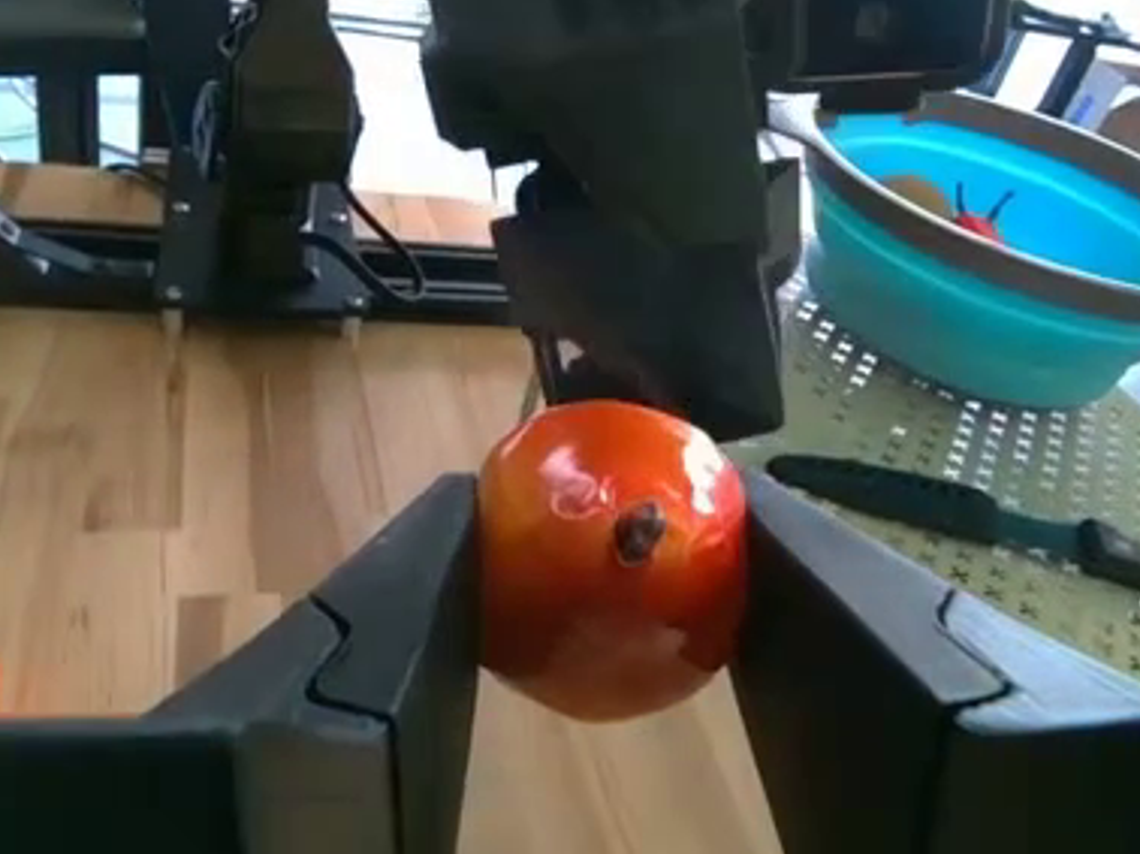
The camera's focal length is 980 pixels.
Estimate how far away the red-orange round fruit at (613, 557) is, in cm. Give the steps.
Physical span ~ 3.1 cm
Opposite edges: (613, 399), (613, 719)
Span in the image = 719 - 399 = 320 px
Distance = focal length * physical span / span in the image = 980 * 3.1 / 320 = 9.5 cm
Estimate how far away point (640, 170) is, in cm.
12.9
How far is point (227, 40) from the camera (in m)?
0.56
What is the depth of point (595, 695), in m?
0.09
